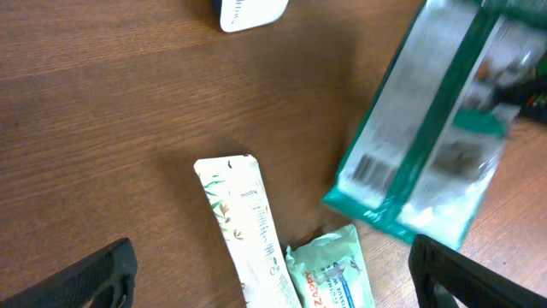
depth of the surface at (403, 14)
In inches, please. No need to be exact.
18 in
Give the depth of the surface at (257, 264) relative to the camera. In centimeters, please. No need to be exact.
22 cm
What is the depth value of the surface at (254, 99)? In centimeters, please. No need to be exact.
31 cm
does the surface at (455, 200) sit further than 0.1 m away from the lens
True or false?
True
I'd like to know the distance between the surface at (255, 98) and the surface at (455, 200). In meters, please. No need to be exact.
0.23 m
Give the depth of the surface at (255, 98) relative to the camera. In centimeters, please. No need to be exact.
31 cm
